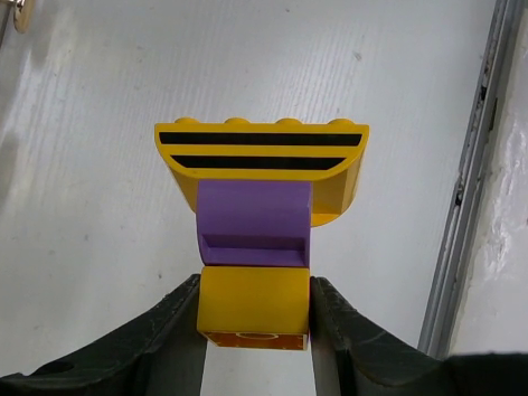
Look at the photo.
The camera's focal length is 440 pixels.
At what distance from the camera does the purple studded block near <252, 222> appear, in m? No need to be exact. 0.12 m.
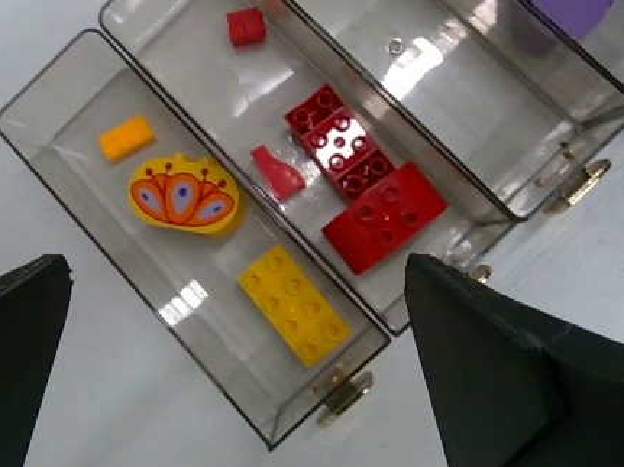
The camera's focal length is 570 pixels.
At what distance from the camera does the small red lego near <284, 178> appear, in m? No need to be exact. 0.32 m.
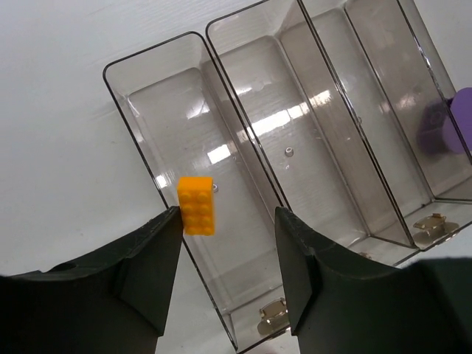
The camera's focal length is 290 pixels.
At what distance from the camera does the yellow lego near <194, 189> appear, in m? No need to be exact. 0.14 m.
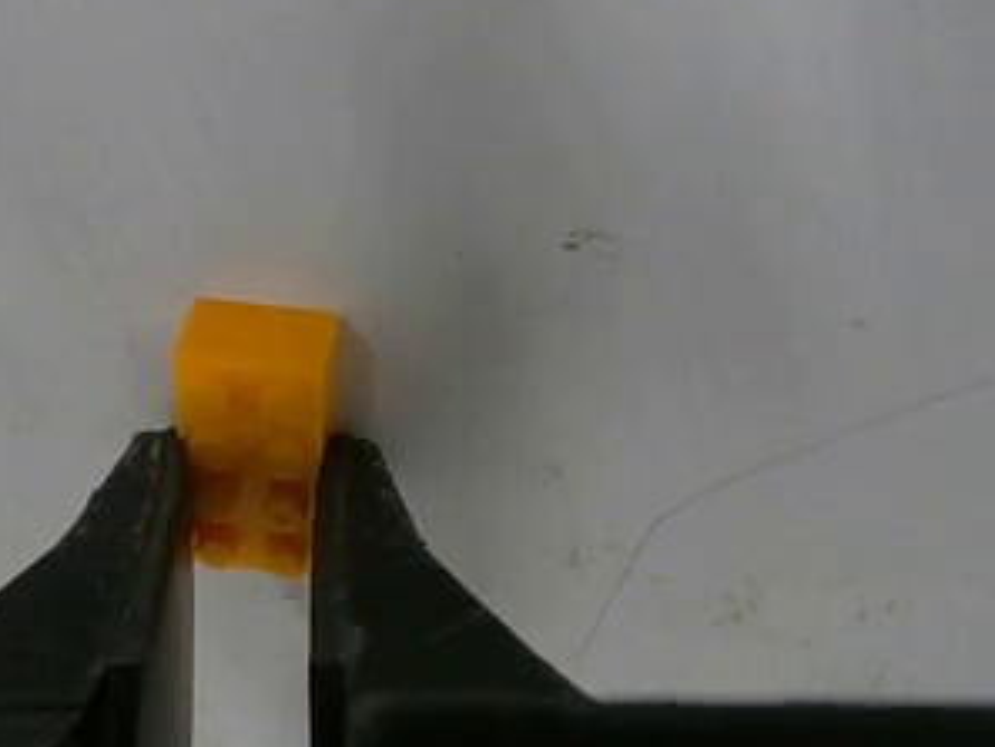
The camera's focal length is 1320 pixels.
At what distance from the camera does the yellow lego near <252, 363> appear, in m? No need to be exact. 0.13 m.
